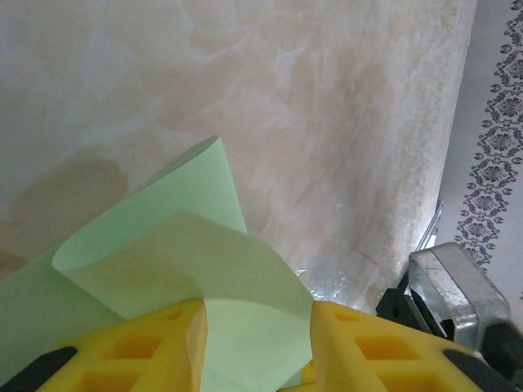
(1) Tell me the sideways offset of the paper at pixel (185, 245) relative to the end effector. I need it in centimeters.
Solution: Around 2.1 cm left.
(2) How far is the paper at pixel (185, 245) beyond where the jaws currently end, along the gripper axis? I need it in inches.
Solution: The paper at pixel (185, 245) is 0.3 in ahead.
